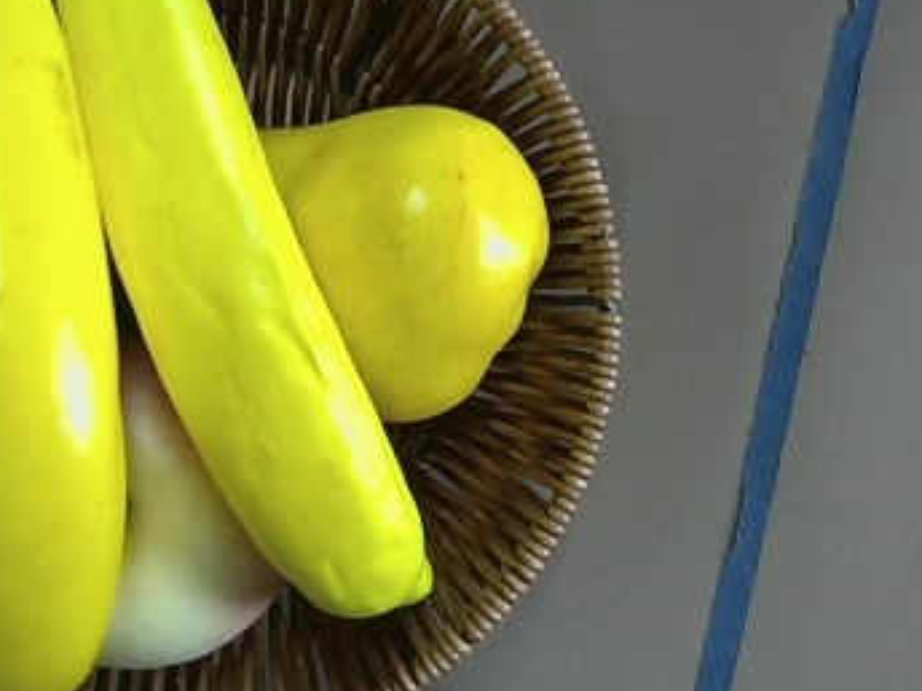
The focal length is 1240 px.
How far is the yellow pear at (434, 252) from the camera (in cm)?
29.6
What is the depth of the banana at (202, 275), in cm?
25.7
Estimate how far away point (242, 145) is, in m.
0.268
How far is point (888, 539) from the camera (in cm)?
35.2
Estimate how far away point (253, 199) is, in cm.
26.2
